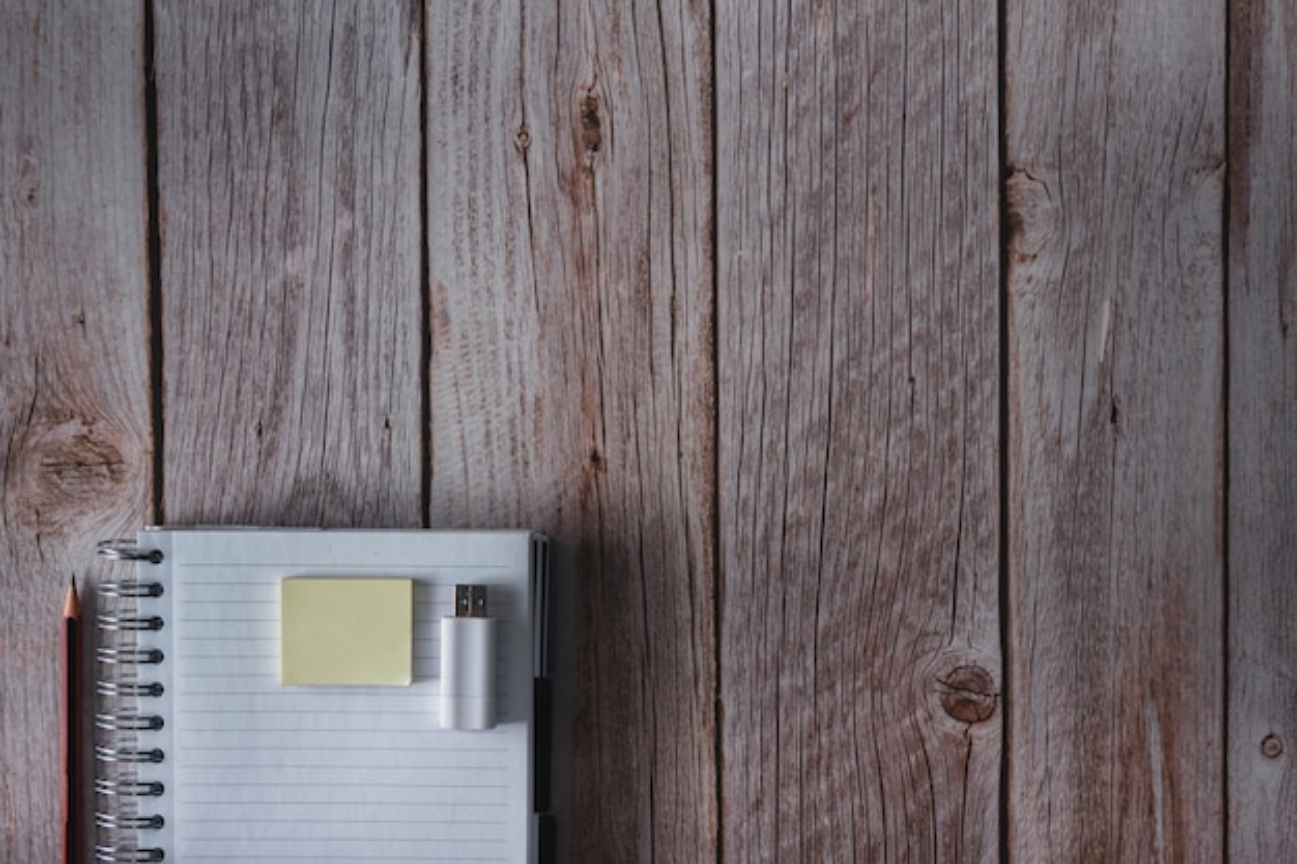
Is the breadth of the yellow sticky note smaller than 3 cm? Return a boolean.
false
Is the breadth of the usb flash drive smaller than 4 cm? Return a boolean.
true
What's the span of the usb flash drive along its longest direction? (Unit: centimeters) Round it.
5 cm
Can you estimate how far the yellow sticky note near (347, 630) is from the usb flash drive near (469, 661)? (Unit: centimeters) Round it.
5 cm
